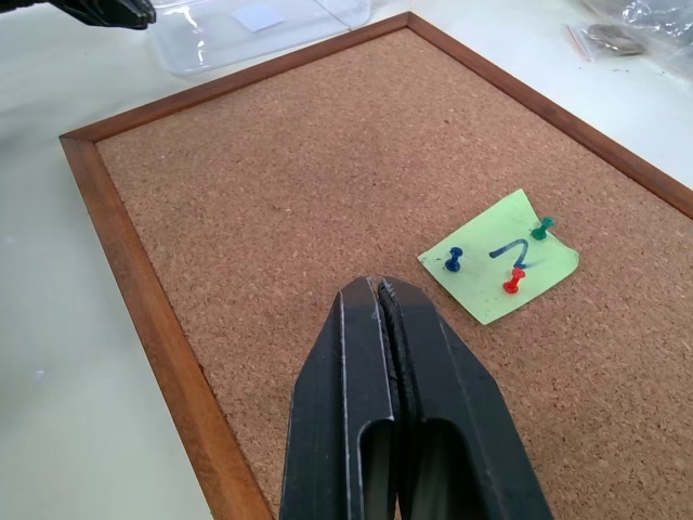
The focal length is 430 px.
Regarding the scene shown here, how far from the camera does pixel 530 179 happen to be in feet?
0.817

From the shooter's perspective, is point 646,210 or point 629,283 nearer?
point 629,283

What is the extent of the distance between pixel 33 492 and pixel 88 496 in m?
0.023

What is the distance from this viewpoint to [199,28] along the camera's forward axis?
0.382 metres

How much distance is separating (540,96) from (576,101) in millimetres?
27

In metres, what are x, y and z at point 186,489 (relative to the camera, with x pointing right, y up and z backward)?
(-0.060, -0.089, -0.165)

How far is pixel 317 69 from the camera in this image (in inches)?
12.71

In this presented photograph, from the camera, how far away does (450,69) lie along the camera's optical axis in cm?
31.9

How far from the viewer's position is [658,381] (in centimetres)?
17.7

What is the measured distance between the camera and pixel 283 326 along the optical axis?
0.199m

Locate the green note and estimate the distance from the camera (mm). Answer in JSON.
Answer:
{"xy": [499, 256], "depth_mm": 216}

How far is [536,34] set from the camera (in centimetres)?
35.7

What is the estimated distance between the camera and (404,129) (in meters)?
0.279

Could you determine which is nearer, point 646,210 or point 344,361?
point 344,361

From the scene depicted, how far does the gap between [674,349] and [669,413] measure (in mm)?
31

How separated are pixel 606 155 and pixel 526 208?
0.246ft

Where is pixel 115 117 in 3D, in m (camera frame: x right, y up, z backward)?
(-0.154, 0.099, -0.290)

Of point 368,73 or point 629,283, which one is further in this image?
point 368,73
